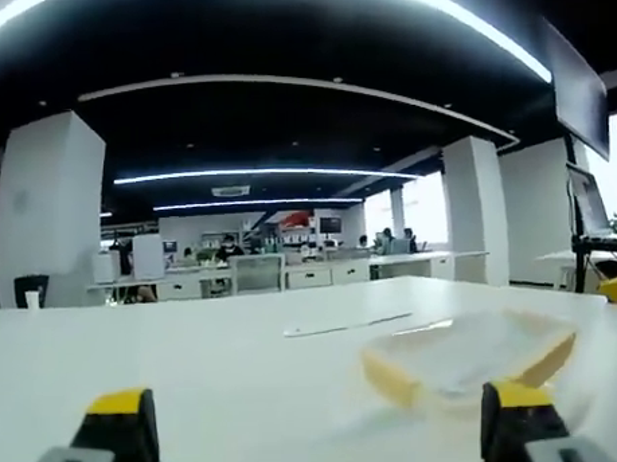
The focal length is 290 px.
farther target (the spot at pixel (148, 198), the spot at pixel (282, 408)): The spot at pixel (148, 198)
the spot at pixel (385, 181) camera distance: 5.7 m
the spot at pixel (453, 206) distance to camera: 4.4 m
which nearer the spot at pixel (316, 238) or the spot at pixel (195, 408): The spot at pixel (195, 408)
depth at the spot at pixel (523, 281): 3.9 m
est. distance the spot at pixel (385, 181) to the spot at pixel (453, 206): 1.7 m
